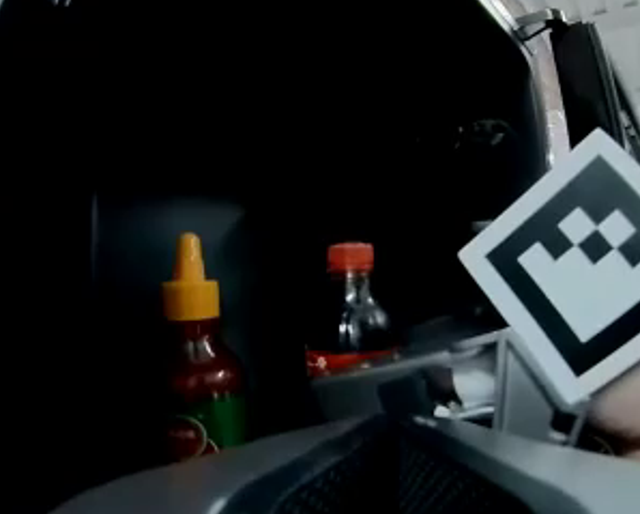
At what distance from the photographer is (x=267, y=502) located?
0.060m

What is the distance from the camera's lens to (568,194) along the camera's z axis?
84mm

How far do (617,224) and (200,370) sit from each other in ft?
0.602

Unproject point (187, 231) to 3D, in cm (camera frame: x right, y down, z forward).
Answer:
(-15.0, -2.9, 36.7)

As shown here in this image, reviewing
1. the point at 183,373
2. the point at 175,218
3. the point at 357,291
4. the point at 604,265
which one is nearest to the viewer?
the point at 604,265

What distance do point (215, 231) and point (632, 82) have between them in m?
4.408

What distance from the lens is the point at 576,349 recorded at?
0.078m

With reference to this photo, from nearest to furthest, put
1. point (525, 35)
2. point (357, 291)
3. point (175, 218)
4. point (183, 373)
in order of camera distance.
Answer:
point (183, 373) < point (357, 291) < point (525, 35) < point (175, 218)

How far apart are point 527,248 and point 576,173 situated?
0.030 metres

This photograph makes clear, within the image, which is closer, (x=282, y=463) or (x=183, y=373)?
(x=282, y=463)

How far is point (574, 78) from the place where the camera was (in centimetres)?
20.8

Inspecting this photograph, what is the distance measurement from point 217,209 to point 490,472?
38.1 cm

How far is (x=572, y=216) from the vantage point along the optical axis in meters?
0.083

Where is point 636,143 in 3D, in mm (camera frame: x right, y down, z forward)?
(490, -186, 352)

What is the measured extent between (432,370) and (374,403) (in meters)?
0.034

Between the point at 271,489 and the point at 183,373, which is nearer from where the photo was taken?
the point at 271,489

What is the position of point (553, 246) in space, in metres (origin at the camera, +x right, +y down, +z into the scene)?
(0.073, -0.004, 0.087)

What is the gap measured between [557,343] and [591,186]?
0.052m

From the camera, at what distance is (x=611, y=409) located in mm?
77

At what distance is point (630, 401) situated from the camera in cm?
7.3

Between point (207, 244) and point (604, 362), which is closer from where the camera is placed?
point (604, 362)

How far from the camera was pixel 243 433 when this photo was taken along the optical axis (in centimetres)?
16.5

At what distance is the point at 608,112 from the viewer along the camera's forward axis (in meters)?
0.188
